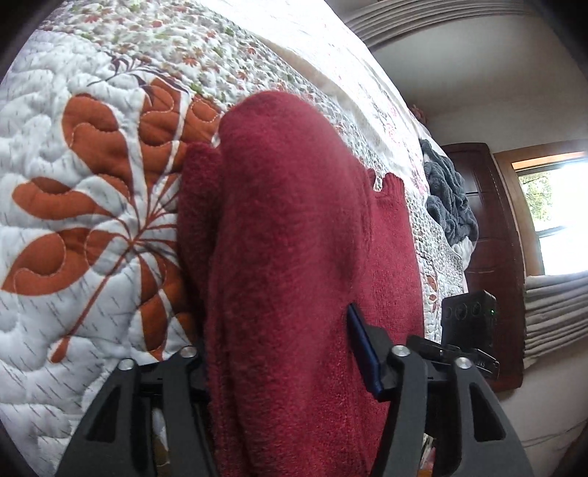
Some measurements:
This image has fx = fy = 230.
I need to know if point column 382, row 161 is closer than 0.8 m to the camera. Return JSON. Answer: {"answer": true}
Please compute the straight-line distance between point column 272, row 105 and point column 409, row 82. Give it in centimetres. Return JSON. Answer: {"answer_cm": 193.8}
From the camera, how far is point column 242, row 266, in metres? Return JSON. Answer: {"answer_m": 0.067}
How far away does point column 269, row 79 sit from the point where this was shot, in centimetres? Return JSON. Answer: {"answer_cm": 18.3}
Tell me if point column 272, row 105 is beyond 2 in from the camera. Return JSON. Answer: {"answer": true}
